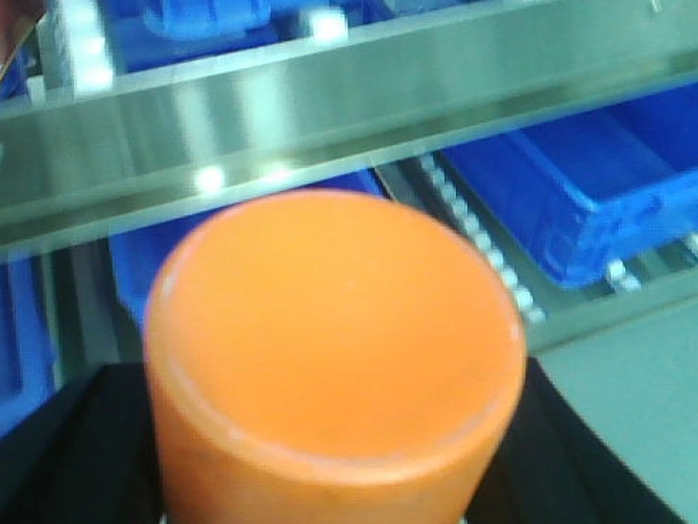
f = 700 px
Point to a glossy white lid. I don't see any glossy white lid in this image.
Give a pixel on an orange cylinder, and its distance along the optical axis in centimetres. (332, 336), 8.6 centimeters
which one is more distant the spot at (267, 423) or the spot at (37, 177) the spot at (37, 177)
